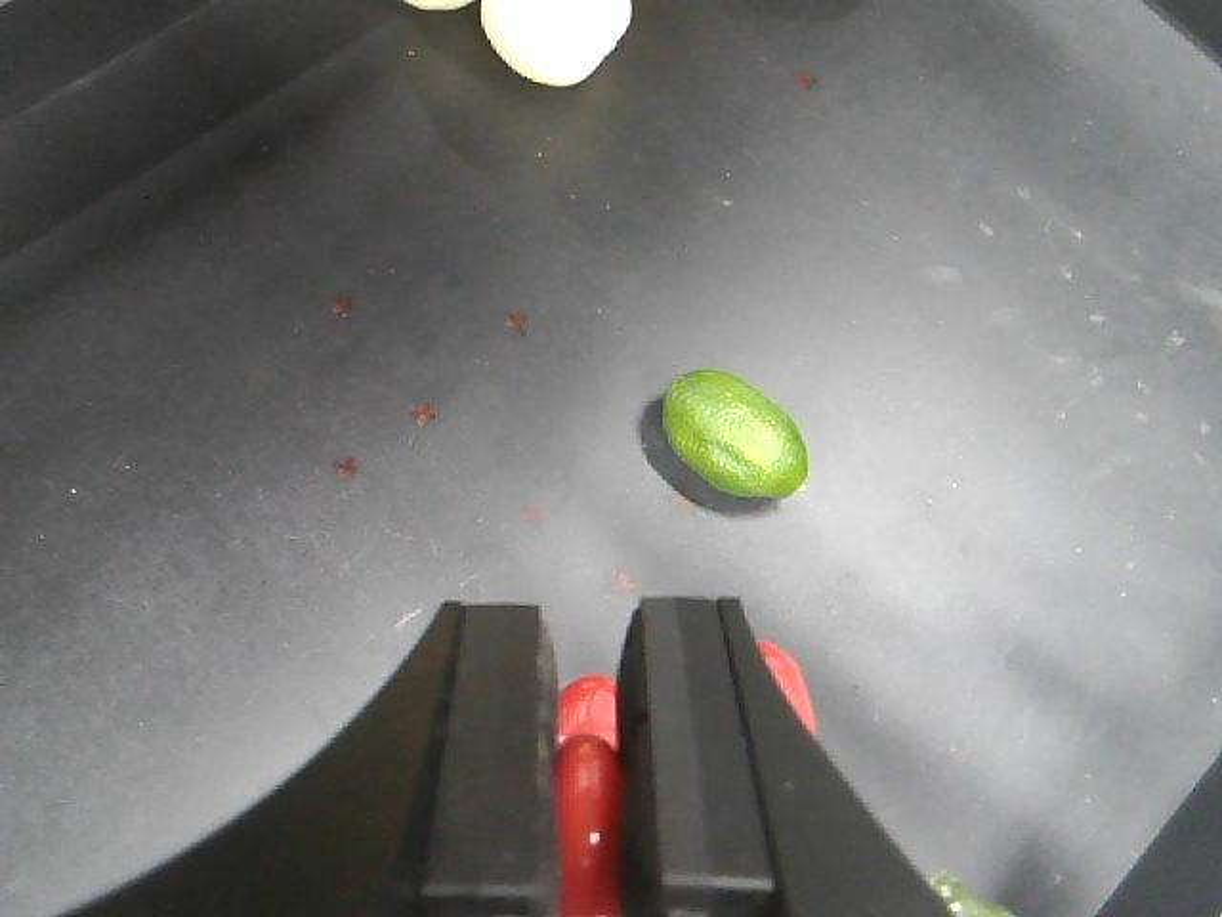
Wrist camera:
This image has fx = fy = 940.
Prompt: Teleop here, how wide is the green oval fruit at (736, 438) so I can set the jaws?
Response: Approx. 5.1 cm

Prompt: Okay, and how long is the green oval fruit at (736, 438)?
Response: Approx. 8.0 cm

